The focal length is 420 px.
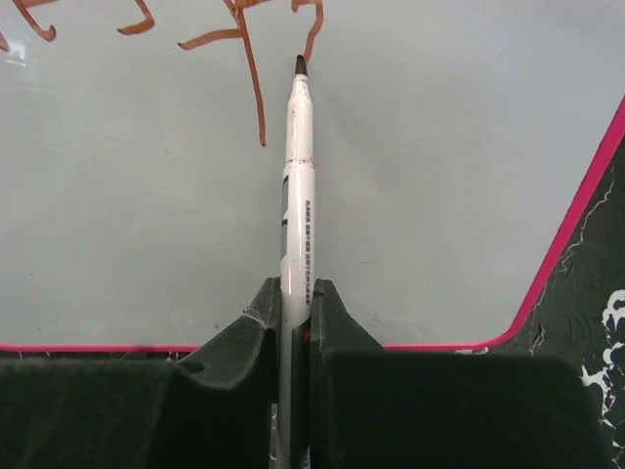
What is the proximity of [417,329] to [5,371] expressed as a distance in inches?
9.22

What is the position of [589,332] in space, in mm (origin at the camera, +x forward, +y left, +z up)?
(276, -185, -66)

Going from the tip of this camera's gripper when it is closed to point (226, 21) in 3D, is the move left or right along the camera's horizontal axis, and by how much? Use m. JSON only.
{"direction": "left", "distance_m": 0.021}

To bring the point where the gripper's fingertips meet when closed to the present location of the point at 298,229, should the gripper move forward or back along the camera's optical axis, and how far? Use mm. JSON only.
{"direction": "back", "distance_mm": 25}

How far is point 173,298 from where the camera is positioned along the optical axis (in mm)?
234

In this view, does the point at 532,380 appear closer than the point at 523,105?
Yes

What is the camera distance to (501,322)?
0.782 feet

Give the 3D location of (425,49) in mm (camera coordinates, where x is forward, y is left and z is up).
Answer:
(127, -34, 56)

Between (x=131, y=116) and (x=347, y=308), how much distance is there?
14.2 centimetres

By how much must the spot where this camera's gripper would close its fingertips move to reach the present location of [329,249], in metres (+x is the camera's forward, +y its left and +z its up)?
(0.047, -0.012, 0.012)

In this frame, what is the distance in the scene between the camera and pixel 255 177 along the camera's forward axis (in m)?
0.166

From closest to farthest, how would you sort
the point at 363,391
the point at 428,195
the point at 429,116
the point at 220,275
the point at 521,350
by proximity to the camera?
the point at 363,391 → the point at 429,116 → the point at 428,195 → the point at 220,275 → the point at 521,350

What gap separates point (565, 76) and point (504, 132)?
24 mm

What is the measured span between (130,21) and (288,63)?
0.047 metres

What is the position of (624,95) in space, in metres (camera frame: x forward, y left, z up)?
(0.135, -0.102, 0.045)

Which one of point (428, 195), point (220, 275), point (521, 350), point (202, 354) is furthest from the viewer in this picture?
point (521, 350)

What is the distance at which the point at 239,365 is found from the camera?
0.071 m

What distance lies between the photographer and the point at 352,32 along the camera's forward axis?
0.409 ft

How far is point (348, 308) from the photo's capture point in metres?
0.232

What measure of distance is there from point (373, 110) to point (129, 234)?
0.124m

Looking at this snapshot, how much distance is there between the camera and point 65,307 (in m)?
0.246

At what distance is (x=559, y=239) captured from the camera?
186mm

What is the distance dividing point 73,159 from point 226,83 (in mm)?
72

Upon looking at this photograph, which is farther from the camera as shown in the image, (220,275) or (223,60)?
(220,275)

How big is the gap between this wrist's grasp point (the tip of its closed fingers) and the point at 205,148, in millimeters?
63

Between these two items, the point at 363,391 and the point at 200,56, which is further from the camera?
the point at 200,56

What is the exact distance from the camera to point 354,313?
0.235 metres
